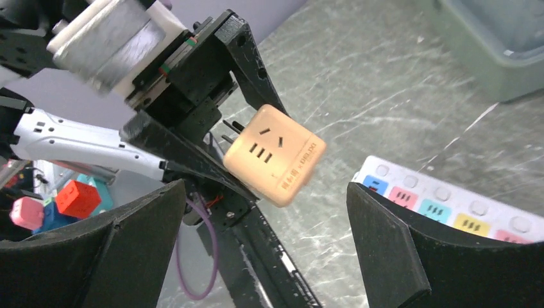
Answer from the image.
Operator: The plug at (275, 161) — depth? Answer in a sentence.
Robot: In this image, the depth of the plug at (275, 161) is roughly 19.5 cm.
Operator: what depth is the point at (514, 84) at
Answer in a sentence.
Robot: The point at (514, 84) lies at roughly 36.2 cm from the camera.
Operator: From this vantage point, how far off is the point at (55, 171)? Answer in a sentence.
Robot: In camera coordinates, the point at (55, 171) has a depth of 88.1 cm.
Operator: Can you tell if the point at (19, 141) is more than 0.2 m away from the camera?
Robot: Yes
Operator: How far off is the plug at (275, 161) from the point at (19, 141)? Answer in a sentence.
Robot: In the real scene, the point at (19, 141) and the plug at (275, 161) are separated by 38.5 cm, point to point.
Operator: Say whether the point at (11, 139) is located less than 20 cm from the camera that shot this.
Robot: No
